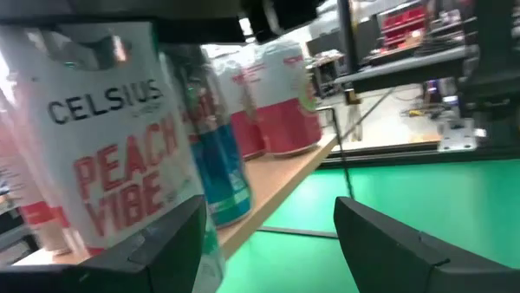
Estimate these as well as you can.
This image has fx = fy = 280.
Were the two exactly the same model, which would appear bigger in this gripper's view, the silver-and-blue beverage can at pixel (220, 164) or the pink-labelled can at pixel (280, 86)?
the silver-and-blue beverage can

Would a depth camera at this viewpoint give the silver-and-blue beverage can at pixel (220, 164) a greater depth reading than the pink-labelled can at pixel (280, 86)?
no

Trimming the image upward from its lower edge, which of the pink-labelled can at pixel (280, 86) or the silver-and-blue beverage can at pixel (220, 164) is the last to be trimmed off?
the pink-labelled can

